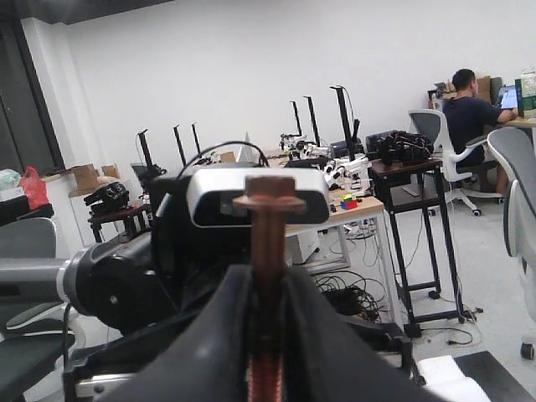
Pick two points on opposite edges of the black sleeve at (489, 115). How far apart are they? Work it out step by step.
Real size ≈ 18.5 cm
Edge pixels: (476, 109), (497, 119)
Size in the image = sqrt((497 - 476)^2 + (119 - 109)^2) = 23 px
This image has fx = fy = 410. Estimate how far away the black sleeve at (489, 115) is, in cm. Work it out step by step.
Distance = focal length * real size / size in the image = 410 * 18.5 / 23 = 329.8 cm
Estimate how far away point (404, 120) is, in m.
4.80
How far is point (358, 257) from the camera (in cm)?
322.6
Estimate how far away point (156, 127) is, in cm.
507.8
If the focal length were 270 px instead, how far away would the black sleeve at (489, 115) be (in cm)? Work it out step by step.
Distance = focal length * real size / size in the image = 270 * 18.5 / 23 = 217.2 cm
